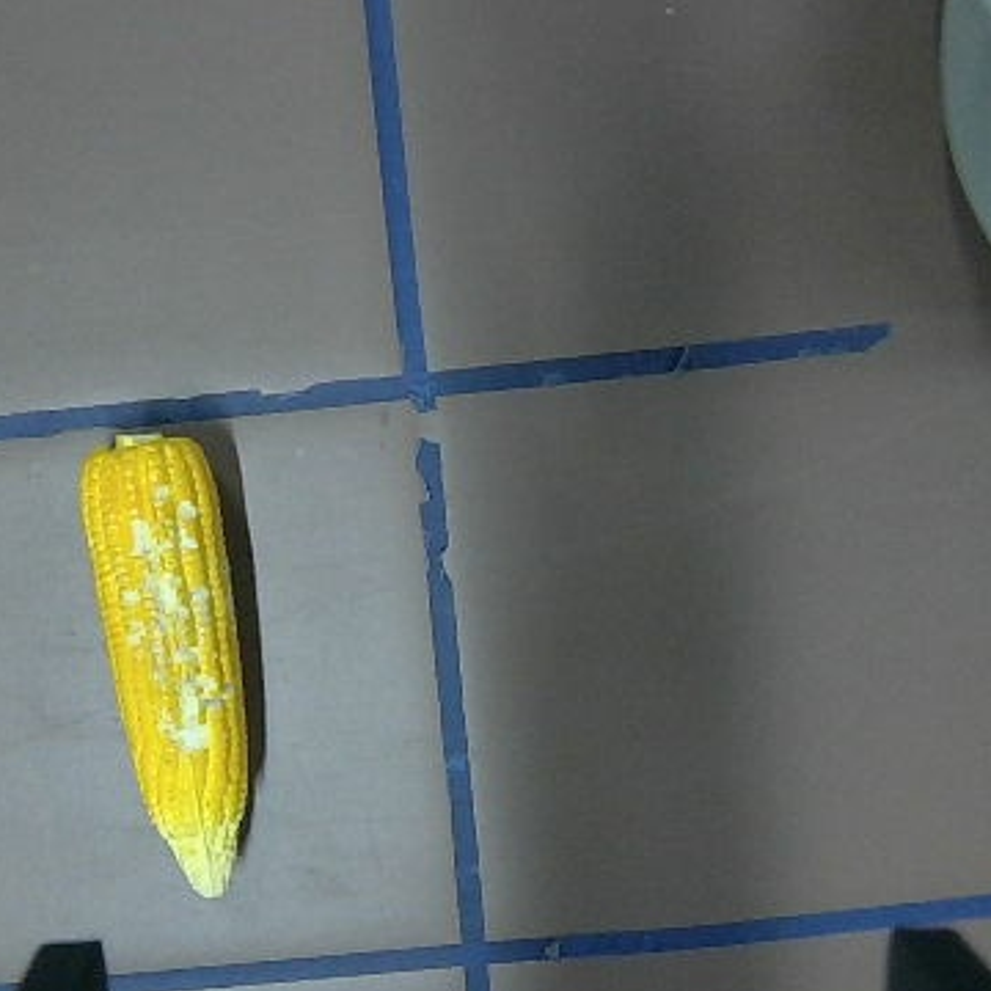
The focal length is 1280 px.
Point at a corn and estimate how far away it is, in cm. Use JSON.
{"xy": [150, 510], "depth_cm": 46.3}
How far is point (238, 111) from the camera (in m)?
0.489
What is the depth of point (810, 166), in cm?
48.8
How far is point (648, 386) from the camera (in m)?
0.500
